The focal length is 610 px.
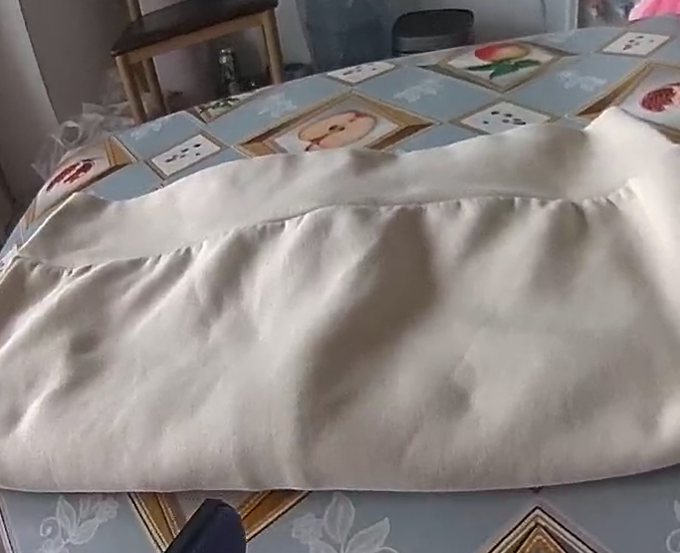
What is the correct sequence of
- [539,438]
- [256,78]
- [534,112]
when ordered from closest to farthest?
[539,438]
[534,112]
[256,78]

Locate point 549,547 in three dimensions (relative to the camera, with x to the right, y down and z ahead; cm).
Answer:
(7.5, 10.2, 20.5)

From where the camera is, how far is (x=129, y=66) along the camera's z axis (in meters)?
1.325

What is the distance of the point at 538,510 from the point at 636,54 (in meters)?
0.487

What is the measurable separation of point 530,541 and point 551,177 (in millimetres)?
224

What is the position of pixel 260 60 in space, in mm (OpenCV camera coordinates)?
(-282, -694, 1904)

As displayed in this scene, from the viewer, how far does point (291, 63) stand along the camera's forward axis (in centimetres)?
189.4

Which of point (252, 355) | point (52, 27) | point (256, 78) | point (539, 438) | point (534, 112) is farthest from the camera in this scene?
point (256, 78)

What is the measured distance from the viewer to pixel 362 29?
68.04 inches

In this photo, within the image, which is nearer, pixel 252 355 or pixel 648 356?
pixel 648 356

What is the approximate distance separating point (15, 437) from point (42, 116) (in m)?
1.582

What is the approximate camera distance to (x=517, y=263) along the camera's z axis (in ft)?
0.985

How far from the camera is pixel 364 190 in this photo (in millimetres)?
355

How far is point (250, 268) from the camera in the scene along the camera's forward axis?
33.1 cm

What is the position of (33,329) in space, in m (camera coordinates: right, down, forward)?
(-0.193, 0.027, 0.347)

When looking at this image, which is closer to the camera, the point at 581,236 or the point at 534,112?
the point at 581,236

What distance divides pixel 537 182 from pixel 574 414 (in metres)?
0.174

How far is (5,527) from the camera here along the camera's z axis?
272 mm

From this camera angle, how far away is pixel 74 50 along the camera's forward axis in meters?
1.639

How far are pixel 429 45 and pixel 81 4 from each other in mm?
1074

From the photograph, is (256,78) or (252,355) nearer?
(252,355)

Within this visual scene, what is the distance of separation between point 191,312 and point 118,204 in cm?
18.5

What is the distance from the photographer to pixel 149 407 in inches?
10.58
